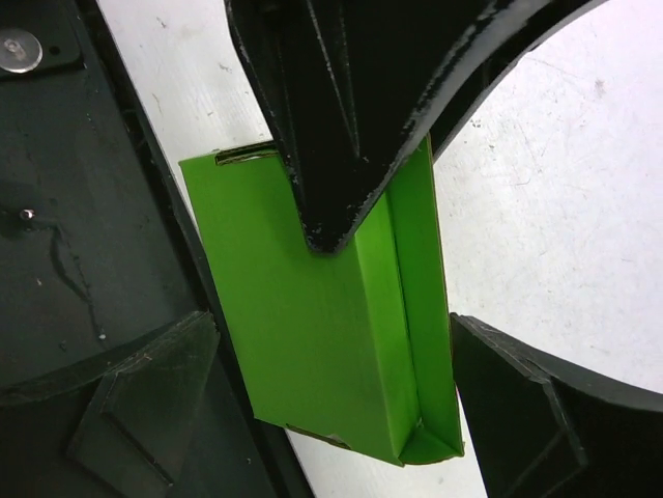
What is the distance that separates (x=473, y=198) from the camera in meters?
0.36

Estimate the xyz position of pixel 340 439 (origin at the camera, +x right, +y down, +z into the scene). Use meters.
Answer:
(0.005, 0.080, 0.169)

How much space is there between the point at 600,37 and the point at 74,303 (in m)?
0.56

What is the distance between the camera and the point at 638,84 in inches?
17.57

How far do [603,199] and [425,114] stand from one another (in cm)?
40.8

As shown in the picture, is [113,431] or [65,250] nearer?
[113,431]

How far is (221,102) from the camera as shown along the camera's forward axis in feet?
1.00

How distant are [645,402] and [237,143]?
0.29 metres

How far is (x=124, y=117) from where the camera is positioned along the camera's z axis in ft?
0.92

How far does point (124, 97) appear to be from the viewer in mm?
283

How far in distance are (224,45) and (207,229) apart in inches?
8.09

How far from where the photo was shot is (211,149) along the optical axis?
0.977 feet

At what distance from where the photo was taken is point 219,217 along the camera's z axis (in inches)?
6.40

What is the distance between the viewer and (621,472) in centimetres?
6.3

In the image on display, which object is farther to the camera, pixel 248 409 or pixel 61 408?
pixel 248 409

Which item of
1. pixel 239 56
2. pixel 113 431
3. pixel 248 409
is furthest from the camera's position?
pixel 248 409

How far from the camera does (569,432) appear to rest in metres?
0.07

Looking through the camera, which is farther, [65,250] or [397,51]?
[65,250]

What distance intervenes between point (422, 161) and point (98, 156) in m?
0.24

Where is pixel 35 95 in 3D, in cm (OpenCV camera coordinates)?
(-19.3, -10.0, 26.6)

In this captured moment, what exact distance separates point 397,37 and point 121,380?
0.315ft

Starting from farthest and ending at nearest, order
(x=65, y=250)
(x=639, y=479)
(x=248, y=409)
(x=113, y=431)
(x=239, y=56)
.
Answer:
(x=248, y=409) → (x=65, y=250) → (x=239, y=56) → (x=113, y=431) → (x=639, y=479)

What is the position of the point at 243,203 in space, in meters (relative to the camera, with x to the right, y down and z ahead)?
(-0.032, -0.016, 0.152)
